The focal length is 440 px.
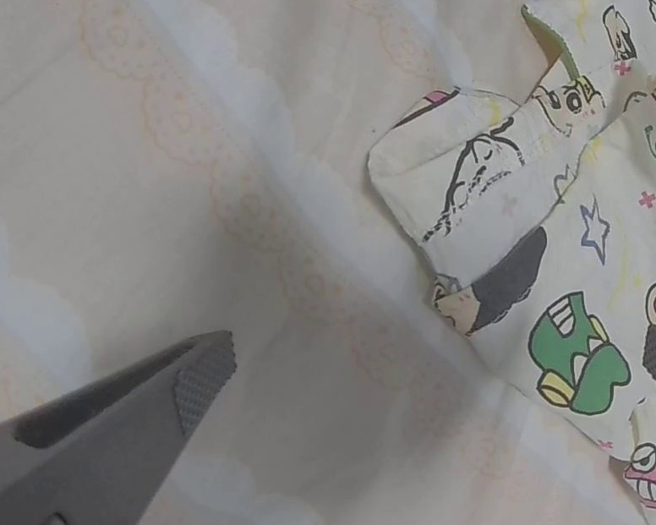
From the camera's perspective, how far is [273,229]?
0.401 ft

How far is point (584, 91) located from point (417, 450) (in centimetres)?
15.9

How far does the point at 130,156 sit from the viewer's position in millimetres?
109

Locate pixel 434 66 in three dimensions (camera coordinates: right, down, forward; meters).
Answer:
(0.036, -0.069, 0.143)

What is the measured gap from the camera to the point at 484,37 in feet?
0.502

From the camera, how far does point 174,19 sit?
110 mm

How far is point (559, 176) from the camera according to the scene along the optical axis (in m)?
0.142

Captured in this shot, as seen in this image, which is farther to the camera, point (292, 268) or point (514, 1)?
point (514, 1)

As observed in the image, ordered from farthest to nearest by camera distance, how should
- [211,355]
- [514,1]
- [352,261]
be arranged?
[514,1] > [352,261] > [211,355]

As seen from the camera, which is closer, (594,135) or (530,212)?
(530,212)

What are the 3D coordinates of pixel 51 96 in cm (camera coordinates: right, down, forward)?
(-7.2, -3.6, 10.1)

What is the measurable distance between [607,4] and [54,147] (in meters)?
0.239

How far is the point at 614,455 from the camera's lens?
165mm

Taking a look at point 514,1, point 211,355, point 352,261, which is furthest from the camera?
point 514,1

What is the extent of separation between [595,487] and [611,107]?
0.176 meters

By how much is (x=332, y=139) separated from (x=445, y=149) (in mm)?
36

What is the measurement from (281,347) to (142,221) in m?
0.048

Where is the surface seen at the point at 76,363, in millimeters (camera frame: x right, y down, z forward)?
(-62, 27, 109)

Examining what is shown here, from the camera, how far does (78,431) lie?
0.211 feet

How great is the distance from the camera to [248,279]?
0.121 meters

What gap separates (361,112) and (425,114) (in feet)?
0.070

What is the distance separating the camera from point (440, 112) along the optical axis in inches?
5.24

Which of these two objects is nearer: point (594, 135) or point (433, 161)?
point (433, 161)
